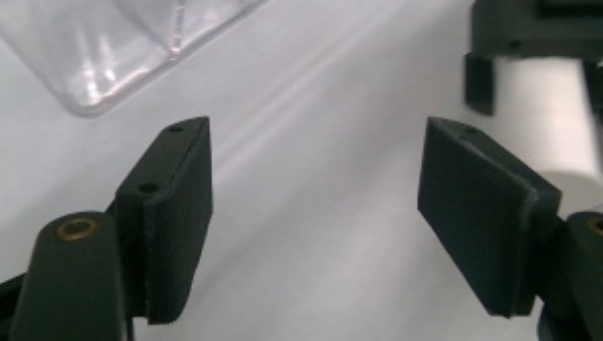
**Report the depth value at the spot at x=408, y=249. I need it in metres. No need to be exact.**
Close to 0.18 m.

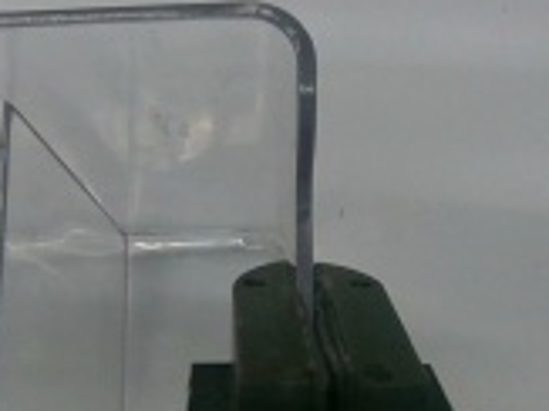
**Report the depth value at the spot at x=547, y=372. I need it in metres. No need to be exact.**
Close to 0.17 m.

